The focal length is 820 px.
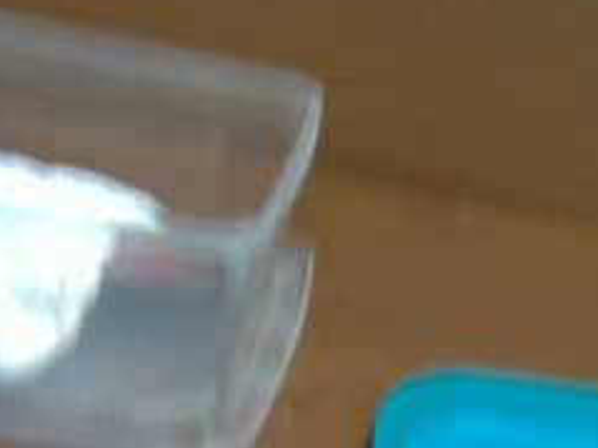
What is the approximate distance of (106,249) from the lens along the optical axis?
311mm

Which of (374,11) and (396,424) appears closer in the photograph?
(396,424)

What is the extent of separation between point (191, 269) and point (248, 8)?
0.311 meters

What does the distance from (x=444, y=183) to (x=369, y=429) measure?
28.5cm

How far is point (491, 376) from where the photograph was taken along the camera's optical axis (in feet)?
1.234

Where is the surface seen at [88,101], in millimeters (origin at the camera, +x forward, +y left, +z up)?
(460, 103, 61)

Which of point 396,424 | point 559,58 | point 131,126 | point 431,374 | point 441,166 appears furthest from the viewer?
point 441,166

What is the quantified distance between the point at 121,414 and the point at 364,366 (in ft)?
0.382

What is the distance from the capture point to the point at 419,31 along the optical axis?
1.850 ft

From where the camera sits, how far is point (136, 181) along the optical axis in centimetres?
48.9

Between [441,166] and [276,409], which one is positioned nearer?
[276,409]

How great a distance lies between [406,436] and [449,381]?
0.036 meters

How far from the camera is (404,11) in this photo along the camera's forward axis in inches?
22.04

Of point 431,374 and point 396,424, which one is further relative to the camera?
point 431,374

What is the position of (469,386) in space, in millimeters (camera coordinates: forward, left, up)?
(372, -79, -76)

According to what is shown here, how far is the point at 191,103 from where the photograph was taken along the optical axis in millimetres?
442

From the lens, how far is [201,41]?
597 mm

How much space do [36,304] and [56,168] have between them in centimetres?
17.4

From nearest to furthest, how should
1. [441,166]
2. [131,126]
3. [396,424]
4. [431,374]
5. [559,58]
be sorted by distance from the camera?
[396,424]
[431,374]
[131,126]
[559,58]
[441,166]

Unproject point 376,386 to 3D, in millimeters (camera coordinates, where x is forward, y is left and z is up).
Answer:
(393, -37, -79)

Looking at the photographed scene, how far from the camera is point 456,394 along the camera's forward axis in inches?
14.62

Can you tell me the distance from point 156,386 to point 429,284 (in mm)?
192

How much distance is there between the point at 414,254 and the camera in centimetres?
52.0
